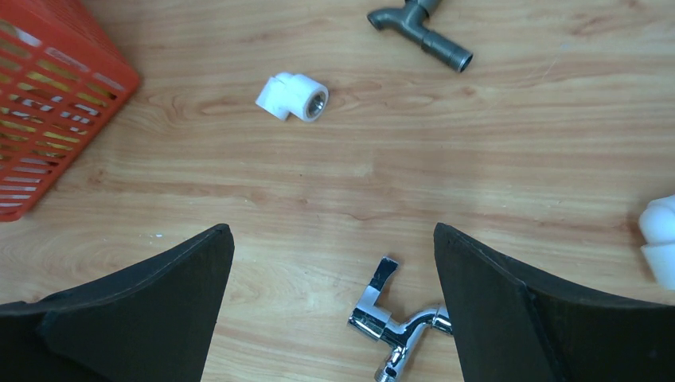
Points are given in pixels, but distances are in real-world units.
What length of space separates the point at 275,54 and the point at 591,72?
295 mm

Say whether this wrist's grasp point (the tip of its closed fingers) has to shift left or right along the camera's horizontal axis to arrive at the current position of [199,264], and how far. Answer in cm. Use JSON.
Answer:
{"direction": "left", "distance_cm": 3.8}

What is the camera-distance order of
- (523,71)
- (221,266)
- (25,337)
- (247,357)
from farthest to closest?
(247,357) > (523,71) > (221,266) > (25,337)

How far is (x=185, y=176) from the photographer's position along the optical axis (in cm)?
38.3

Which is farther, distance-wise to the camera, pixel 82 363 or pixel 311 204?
pixel 311 204

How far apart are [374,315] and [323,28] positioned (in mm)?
288

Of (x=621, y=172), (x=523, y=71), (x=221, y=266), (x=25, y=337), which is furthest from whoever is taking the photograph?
(x=523, y=71)

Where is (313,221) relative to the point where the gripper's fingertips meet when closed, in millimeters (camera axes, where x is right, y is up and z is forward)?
(-14, -13, 180)

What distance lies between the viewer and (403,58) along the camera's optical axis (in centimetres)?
32.7

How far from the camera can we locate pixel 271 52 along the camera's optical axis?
37.4cm

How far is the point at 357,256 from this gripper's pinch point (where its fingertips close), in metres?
0.170

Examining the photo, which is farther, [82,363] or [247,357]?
[247,357]

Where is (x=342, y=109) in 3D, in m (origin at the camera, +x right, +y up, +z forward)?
(0.009, 0.079, 0.338)

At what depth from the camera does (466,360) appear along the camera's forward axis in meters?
0.112

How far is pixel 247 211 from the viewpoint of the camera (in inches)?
13.87

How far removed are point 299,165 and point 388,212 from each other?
100mm

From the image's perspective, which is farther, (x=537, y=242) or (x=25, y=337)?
(x=537, y=242)

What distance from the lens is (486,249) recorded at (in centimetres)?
10.9

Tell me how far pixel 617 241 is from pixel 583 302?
0.256 meters

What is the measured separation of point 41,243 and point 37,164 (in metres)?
0.110

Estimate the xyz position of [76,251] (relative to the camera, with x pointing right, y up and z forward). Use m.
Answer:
(-0.315, -0.077, 0.414)

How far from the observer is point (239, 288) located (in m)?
0.342

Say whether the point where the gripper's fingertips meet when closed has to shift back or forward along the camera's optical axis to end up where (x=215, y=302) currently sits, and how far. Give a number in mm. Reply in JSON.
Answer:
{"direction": "back", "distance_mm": 22}

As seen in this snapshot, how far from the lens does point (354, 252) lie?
313 millimetres

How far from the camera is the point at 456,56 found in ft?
0.964

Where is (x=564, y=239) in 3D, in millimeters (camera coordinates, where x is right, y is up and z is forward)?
(181, -39, 265)
